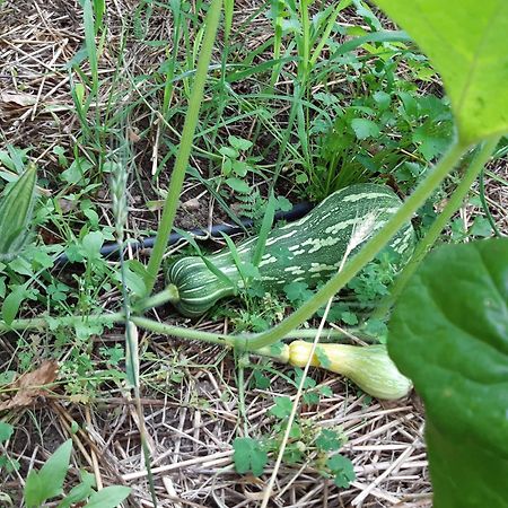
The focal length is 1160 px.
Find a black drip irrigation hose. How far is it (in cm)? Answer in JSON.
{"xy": [196, 233], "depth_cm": 141.0}
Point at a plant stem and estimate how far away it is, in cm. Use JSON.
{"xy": [364, 253], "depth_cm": 103.3}
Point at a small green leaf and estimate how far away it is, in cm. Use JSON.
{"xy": [248, 456], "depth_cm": 118.7}
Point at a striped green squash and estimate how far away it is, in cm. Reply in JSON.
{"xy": [295, 248], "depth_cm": 137.6}
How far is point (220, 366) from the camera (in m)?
1.30
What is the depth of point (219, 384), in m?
1.29
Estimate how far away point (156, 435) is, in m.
1.24
